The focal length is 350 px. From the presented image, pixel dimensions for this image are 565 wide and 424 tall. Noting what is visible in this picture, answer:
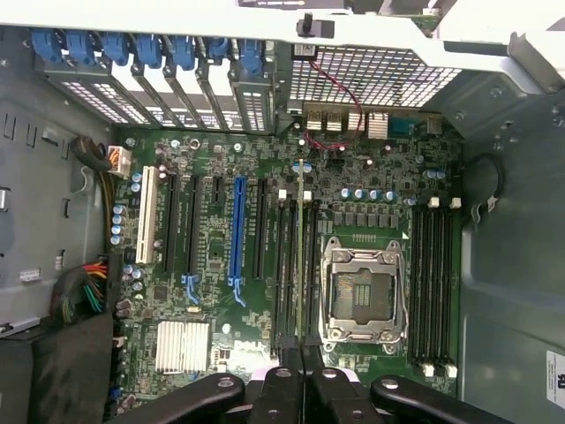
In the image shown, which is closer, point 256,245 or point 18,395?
point 18,395

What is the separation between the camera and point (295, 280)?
0.313m

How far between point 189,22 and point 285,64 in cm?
7.5

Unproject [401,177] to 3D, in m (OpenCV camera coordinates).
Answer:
(0.112, -0.036, 0.325)

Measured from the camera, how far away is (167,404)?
0.081 meters

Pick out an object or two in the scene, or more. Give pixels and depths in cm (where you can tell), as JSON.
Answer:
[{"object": "CPU socket", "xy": [364, 291], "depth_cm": 31.4}, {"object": "ram", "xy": [299, 238]}]

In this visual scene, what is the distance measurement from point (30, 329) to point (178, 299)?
11.6 centimetres

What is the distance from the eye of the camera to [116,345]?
30.0 centimetres

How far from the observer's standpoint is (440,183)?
32.5 centimetres

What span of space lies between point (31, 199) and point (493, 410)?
0.364 meters

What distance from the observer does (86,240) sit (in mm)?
289

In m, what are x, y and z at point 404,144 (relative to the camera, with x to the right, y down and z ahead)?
(0.116, -0.068, 0.327)

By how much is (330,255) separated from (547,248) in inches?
6.27

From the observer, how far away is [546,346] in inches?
8.50

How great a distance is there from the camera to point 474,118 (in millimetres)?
253

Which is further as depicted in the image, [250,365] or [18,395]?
[250,365]

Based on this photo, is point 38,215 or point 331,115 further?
point 331,115

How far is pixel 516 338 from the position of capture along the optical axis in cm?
24.5
